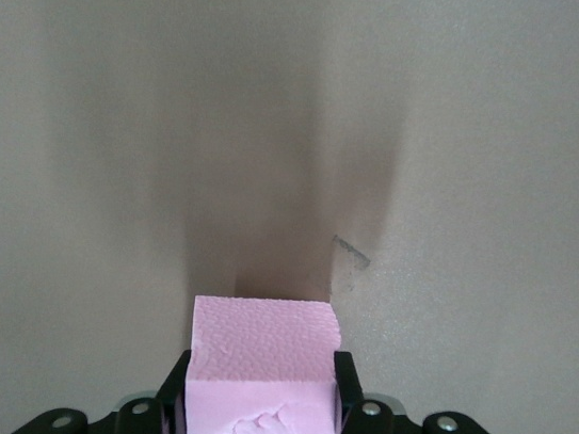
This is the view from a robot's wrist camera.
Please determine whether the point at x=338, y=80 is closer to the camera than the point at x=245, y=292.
yep
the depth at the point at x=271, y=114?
approximately 16.9 centimeters
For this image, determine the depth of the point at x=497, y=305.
approximately 18.1 centimeters
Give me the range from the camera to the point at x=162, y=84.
approximately 17.0 centimeters
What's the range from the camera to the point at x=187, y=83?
approximately 16.9 centimeters
